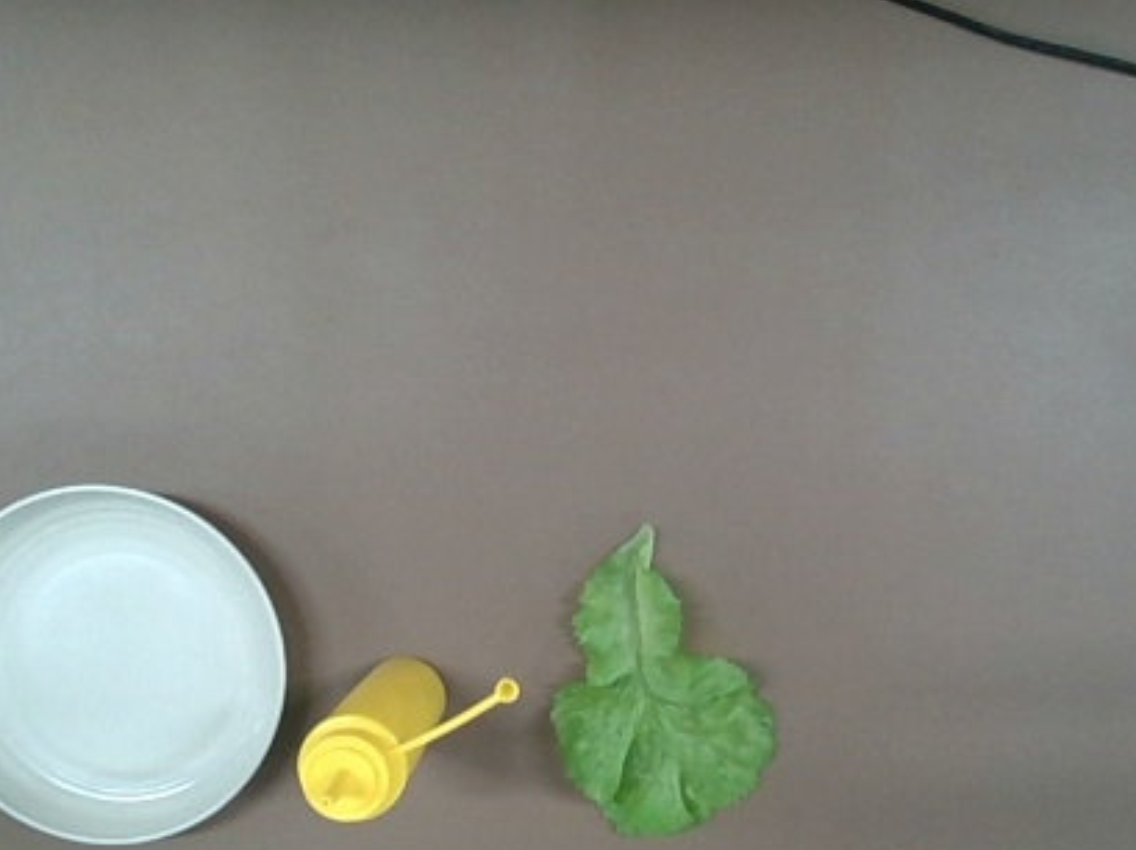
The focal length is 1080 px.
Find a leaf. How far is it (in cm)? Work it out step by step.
Pixel: (667, 729)
Endpoints: (580, 606), (715, 810)
Apparent size = √((715 - 580)² + (810 - 606)²) = 245 px
True size ≈ 13.9 cm
Distance from the camera = focal length × true size / apparent size = 1080 × 13.9 / 245 = 61.3 cm
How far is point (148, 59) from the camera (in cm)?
57.4
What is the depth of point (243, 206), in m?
0.581
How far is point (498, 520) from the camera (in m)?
0.598
